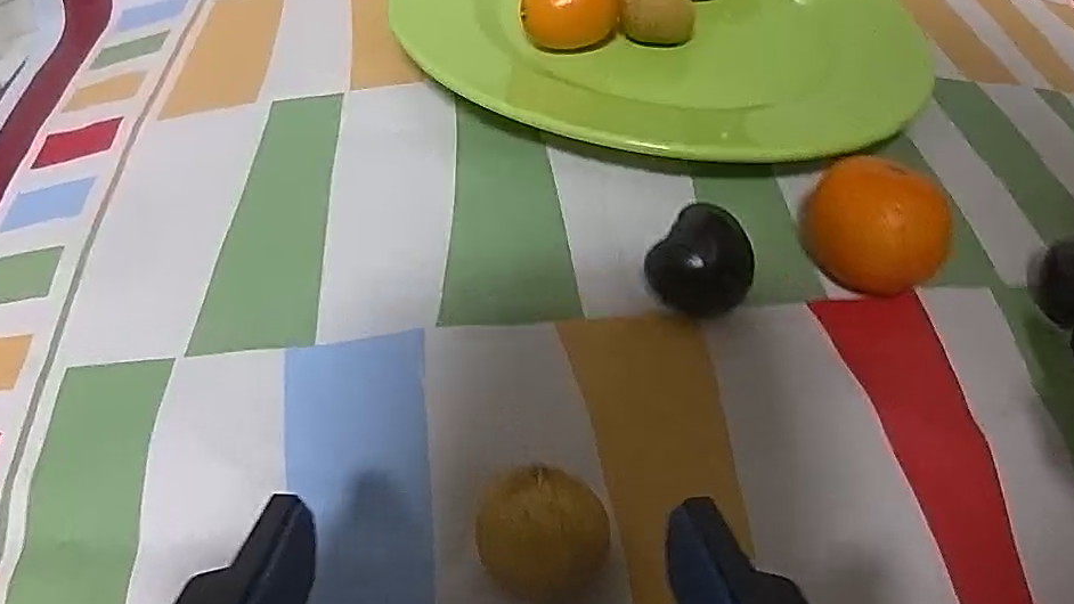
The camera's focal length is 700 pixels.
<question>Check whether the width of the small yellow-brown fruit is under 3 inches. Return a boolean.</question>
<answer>true</answer>
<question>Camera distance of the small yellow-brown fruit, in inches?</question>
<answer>about 4.8 inches</answer>
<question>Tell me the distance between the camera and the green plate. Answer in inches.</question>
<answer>about 8.9 inches</answer>
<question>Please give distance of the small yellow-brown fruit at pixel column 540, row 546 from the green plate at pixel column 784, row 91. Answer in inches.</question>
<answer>about 7.4 inches</answer>
